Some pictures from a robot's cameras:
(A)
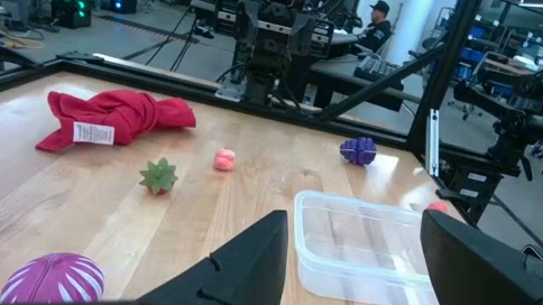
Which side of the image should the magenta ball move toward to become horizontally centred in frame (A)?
right
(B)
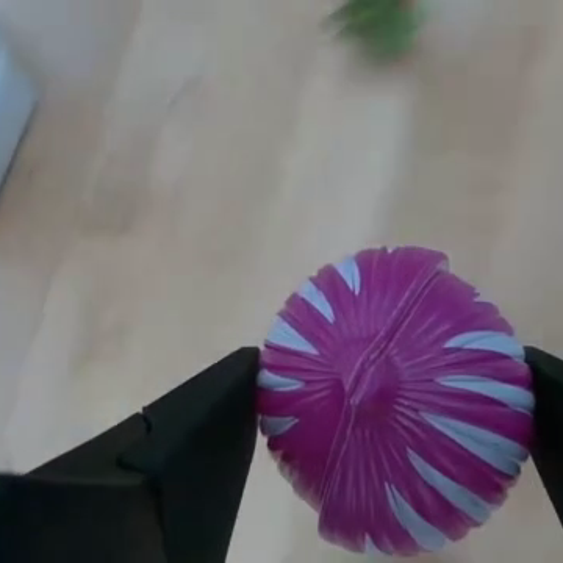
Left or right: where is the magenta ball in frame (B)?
right
